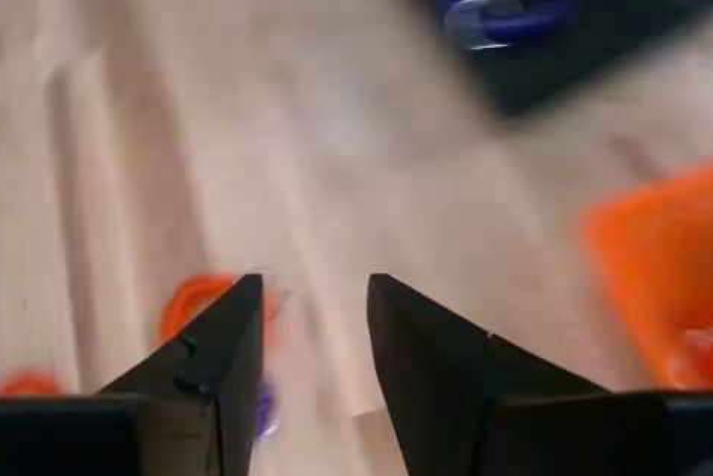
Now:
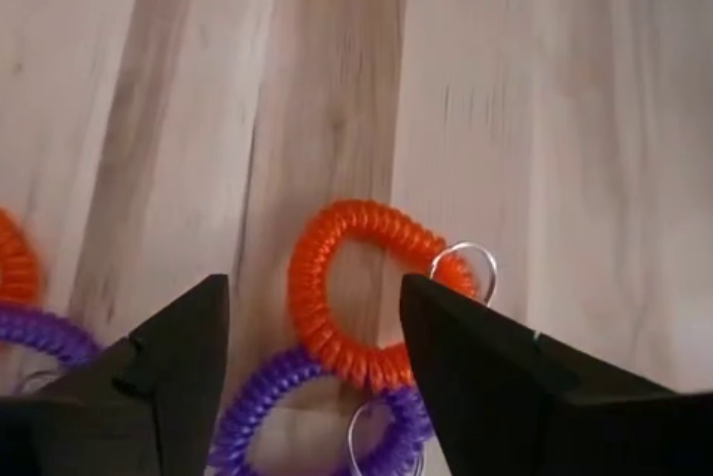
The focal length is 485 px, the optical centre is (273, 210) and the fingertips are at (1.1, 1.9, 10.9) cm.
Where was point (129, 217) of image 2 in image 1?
[94, 343]
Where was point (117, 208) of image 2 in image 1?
[87, 341]
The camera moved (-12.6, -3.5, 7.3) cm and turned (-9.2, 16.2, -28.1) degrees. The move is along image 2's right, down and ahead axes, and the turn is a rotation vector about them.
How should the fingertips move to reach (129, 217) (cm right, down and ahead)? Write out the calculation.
Match in image 1: (94, 343)
Lens distortion: small
Corrected for the turn = (94, 343) rotated by (9.2, -16.2, 28.1) degrees = (-107, 129)
Disparity in x = -107 - 129 = -236 px
Pixels from centre = -107 - 273 = -380 px
Depth = (focal length * move right - pixels from centre * move ahead) / disparity = (485 * (-12.6) - (-380) * 7.3) / (-236) = (-6111 - (-2774)) / (-236) = -3337 / (-236) = 14.1 cm
Right of the camera = (x - centre x) * depth / focal length = (129 - 273) * 14.1 / 485 = -4.2 cm
Down from the camera = (y - centre y) * depth / focal length = (217 - 210) * 14.1 / 485 = 0.2 cm
From the fingertips = (right, down, depth) - fingertips = (-4.2, 0.2, 14.1) - (1.1, 1.9, 10.9) = (-5.3, -1.7, 3.2) cm
Between the fingers? no
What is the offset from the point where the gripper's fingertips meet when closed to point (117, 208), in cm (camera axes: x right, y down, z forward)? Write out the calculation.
Match in image 1: (87, 341)
Lens distortion: small
Corrected for the turn = (87, 341) rotated by (9.2, -16.2, 28.1) degrees = (-115, 123)
Disparity in x = -115 - 117 = -232 px
Pixels from centre = -115 - 273 = -388 px
Depth = (focal length * move right - pixels from centre * move ahead) / disparity = (485 * (-12.6) - (-388) * 7.3) / (-232) = (-6111 - (-2832.4)) / (-232) = -3278.6 / (-232) = 14.1 cm
Right of the camera = (x - centre x) * depth / focal length = (117 - 273) * 14.1 / 485 = -4.5 cm
Down from the camera = (y - centre y) * depth / focal length = (208 - 210) * 14.1 / 485 = -0.1 cm
From the fingertips = (right, down, depth) - fingertips = (-4.5, -0.1, 14.1) - (1.1, 1.9, 10.9) = (-5.6, -2.0, 3.2) cm
Between the fingers? no
